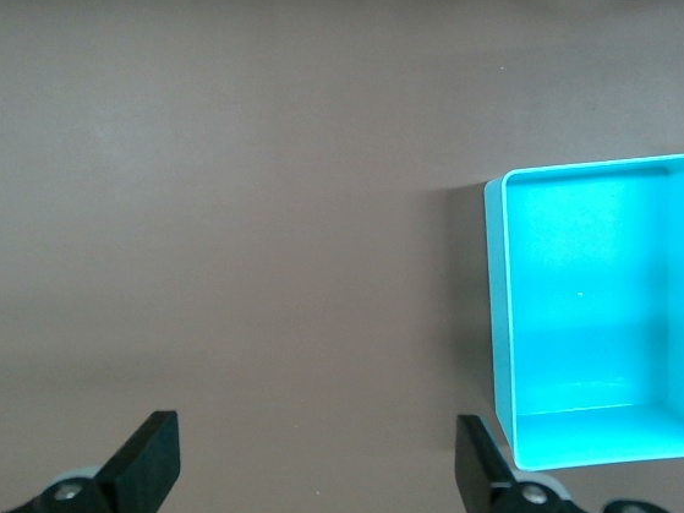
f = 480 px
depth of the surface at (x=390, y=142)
Close to 55.8 cm.

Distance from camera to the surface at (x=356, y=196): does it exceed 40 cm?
yes

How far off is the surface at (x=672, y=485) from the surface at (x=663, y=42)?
55.3 cm

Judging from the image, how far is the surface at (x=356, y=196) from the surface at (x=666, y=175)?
My estimate is 37.1 cm.

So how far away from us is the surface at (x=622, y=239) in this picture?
The surface at (x=622, y=239) sits about 56.3 cm away.

